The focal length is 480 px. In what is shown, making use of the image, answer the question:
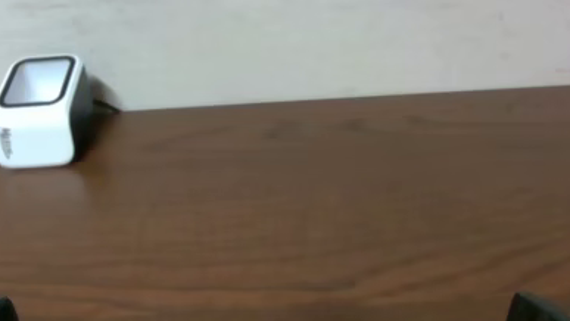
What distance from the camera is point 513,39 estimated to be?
575mm

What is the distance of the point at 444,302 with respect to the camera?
31.0 cm

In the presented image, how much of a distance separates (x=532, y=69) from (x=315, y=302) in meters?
0.444

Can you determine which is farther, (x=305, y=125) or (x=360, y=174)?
(x=305, y=125)

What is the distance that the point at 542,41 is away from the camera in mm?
578

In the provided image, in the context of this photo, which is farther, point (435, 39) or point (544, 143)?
point (435, 39)

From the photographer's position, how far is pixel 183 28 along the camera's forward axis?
54.9 cm

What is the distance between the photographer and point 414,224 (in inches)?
14.95

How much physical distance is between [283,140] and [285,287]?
0.700ft

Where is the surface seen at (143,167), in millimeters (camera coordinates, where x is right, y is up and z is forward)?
(-143, -7, 475)

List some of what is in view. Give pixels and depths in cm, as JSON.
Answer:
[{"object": "white barcode scanner", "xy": [37, 111], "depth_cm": 45.8}]

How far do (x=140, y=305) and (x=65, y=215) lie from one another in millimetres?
140

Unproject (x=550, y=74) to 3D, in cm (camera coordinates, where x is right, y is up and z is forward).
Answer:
(32.1, 10.5, 59.9)

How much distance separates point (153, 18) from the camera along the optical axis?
0.542m

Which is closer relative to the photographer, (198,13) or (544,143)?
(544,143)

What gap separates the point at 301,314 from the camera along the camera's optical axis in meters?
0.306

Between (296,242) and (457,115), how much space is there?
279mm

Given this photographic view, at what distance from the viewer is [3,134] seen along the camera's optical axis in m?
0.456
